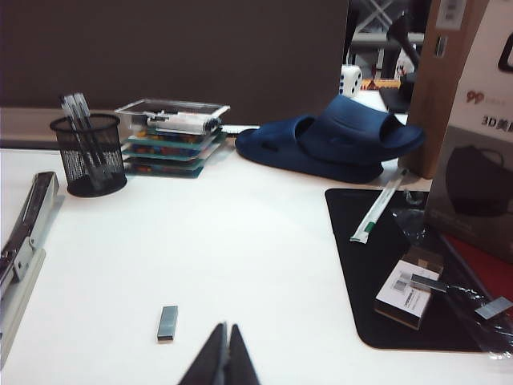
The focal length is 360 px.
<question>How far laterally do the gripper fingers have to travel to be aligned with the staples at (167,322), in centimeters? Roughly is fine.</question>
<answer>left: 7</answer>
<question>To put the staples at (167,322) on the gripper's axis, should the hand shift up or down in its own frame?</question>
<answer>down</answer>
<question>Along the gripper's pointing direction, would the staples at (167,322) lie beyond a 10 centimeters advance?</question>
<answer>yep</answer>
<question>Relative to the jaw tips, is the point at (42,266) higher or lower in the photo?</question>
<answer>higher</answer>
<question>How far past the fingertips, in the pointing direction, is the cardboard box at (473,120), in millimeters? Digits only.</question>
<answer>297</answer>
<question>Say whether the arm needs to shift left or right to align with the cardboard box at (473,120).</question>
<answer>right</answer>
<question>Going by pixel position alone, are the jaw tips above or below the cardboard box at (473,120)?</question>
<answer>below</answer>
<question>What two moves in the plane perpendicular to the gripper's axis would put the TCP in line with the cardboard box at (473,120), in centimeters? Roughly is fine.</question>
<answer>right: 22, then down: 5</answer>
